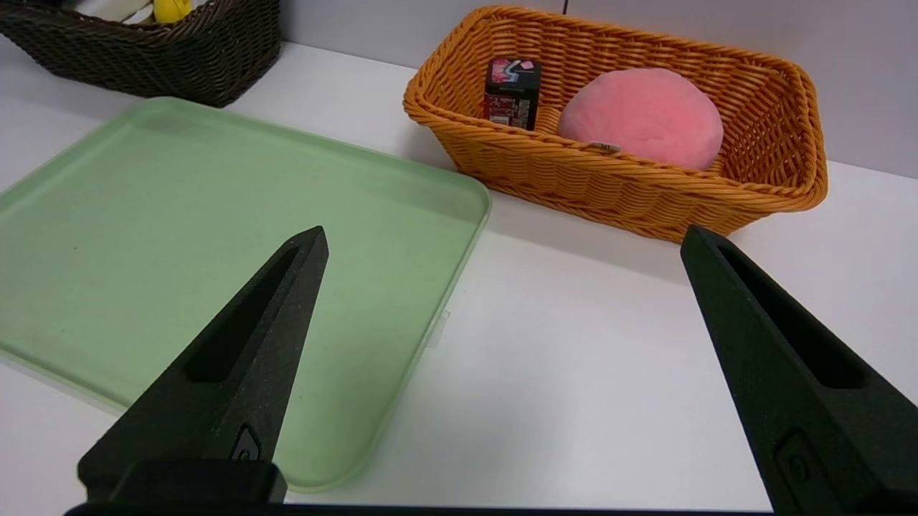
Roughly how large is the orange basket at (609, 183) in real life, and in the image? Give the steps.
Actual size ≈ 28.9 cm
Edges: (406, 88), (826, 167)
Size in the image = sqrt((826 - 406)^2 + (167 - 88)^2) = 427 px
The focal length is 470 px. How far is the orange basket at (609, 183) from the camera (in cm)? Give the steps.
Depth = focal length * actual size / size in the image = 470 * 28.9 / 427 = 31.8 cm
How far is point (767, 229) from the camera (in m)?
0.387
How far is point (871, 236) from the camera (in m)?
0.384
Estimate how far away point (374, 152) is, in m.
0.416
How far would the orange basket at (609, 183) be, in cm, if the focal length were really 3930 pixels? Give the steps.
Depth = focal length * actual size / size in the image = 3930 * 28.9 / 427 = 266.0 cm
